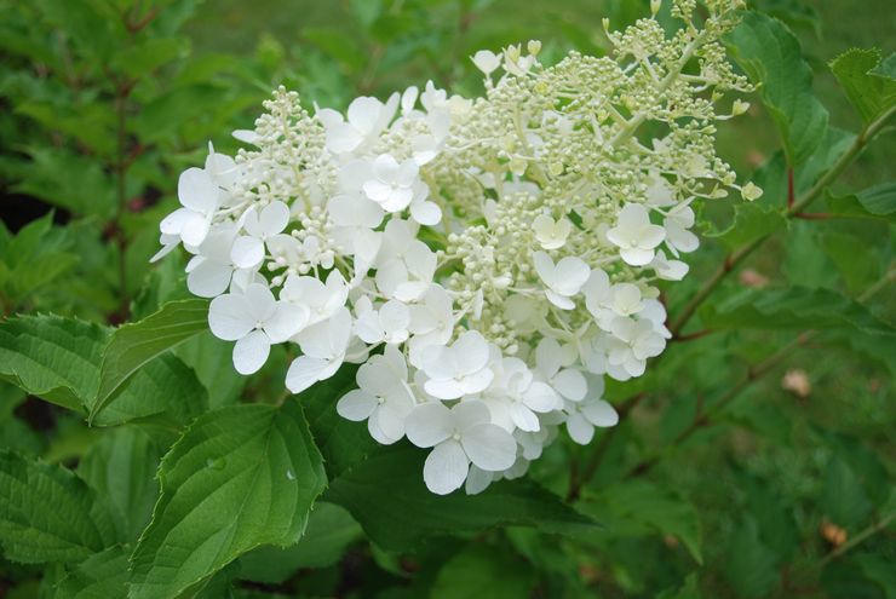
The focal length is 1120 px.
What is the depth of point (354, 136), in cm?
36.7
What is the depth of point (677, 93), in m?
0.344
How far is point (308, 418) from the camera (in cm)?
36.0
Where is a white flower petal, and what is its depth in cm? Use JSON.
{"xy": [446, 467], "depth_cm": 32.4}
